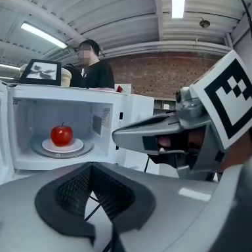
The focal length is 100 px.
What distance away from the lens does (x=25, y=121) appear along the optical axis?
237 mm

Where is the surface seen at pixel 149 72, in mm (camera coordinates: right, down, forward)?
(654, -1323, 2394)

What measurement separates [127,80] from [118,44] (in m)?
1.106

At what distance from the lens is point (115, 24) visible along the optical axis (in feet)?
5.209

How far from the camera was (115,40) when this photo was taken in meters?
2.129

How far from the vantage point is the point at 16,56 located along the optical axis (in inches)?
59.66

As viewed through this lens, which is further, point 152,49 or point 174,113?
point 152,49

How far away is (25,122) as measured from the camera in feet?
0.782

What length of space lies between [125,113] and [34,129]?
1.352ft

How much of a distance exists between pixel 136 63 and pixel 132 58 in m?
0.190

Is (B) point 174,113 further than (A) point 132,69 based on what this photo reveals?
No

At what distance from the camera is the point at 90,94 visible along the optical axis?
23.7 cm

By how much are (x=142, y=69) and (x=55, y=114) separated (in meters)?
2.604

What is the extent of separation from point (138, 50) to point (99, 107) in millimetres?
2775

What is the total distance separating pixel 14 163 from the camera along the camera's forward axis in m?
0.147

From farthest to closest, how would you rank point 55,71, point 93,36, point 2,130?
point 93,36, point 55,71, point 2,130

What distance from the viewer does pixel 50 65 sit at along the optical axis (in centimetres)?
22.0

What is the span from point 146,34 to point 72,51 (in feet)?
7.009

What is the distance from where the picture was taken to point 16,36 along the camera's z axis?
0.843 m

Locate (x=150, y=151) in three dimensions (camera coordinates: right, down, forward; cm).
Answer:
(3.0, 3.2, 12.8)

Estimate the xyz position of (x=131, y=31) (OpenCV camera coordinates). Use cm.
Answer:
(31.3, -222.5, 186.1)

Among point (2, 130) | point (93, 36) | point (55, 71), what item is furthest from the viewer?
point (93, 36)

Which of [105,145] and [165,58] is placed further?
[165,58]
